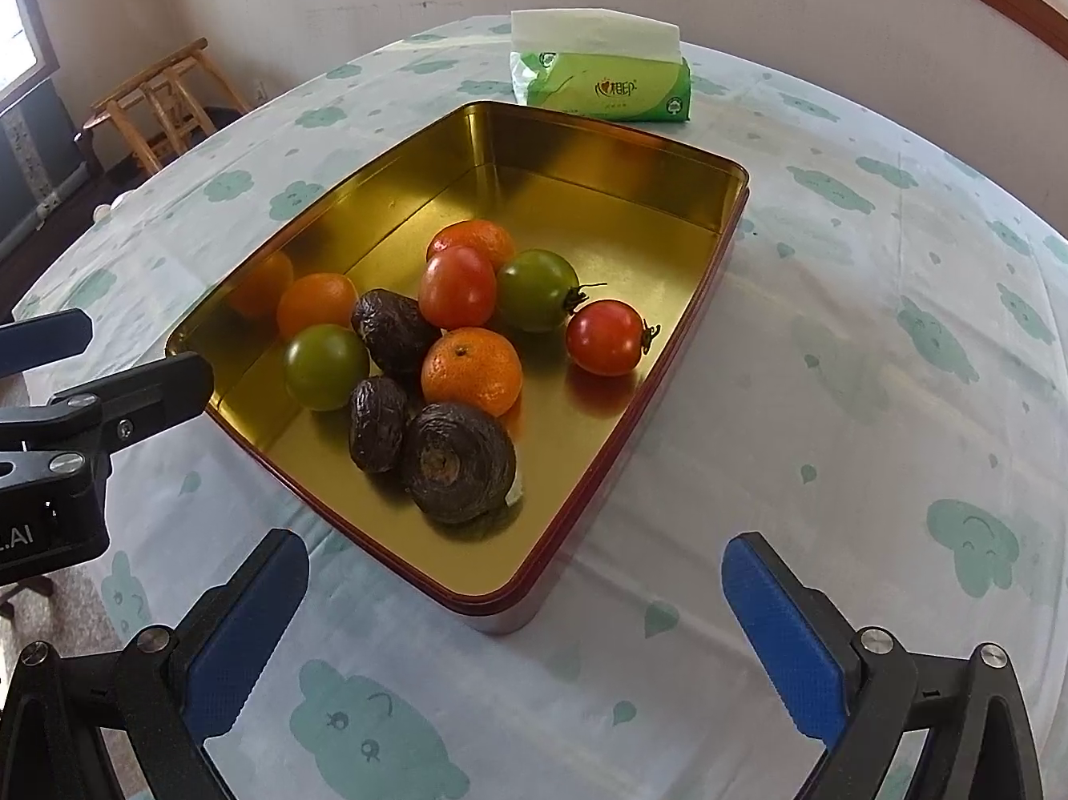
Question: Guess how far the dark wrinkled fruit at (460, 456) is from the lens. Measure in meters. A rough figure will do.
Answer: approximately 0.16 m

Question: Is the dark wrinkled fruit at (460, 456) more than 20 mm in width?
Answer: yes

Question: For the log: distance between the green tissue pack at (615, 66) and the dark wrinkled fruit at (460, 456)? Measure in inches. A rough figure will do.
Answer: approximately 12 in

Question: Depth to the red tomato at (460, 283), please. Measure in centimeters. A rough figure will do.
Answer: approximately 19 cm

